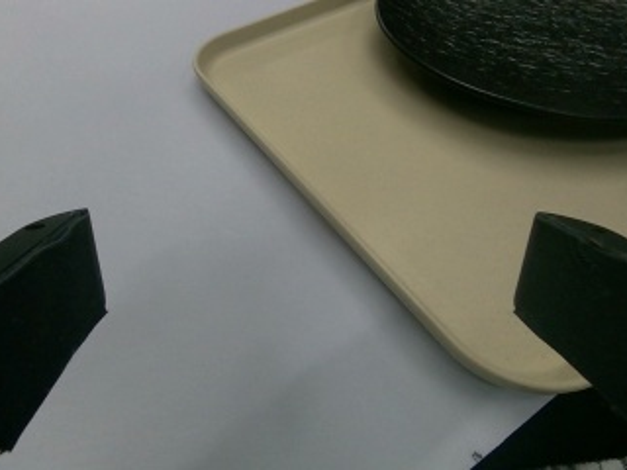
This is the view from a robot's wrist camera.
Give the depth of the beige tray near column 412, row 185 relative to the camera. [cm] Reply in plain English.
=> Roughly 20.7 centimetres.
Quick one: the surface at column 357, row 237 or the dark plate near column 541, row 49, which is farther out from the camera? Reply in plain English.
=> The dark plate near column 541, row 49 is further.
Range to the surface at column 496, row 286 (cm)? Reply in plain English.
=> I'd estimate 17.6 centimetres.
